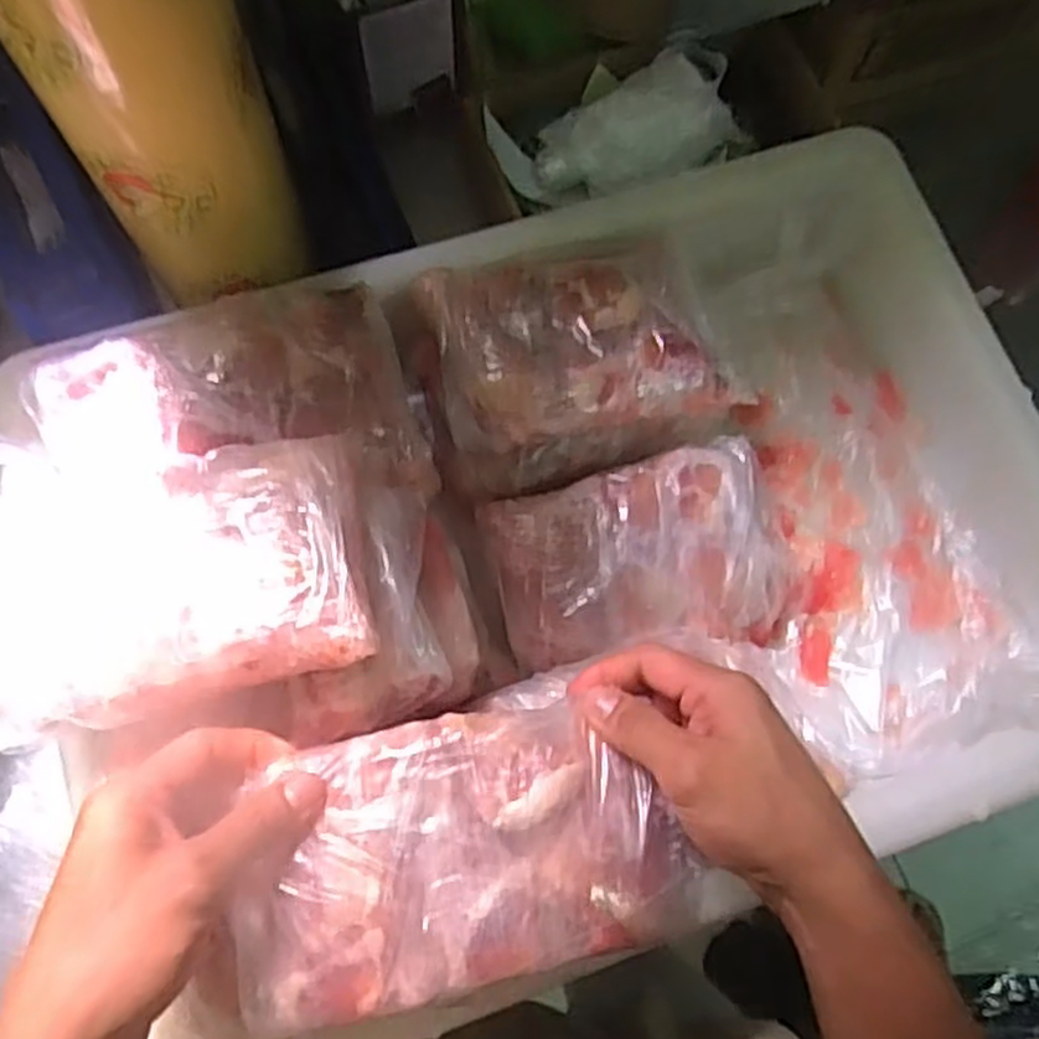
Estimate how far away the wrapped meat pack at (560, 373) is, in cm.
53.3
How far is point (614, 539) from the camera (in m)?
0.514
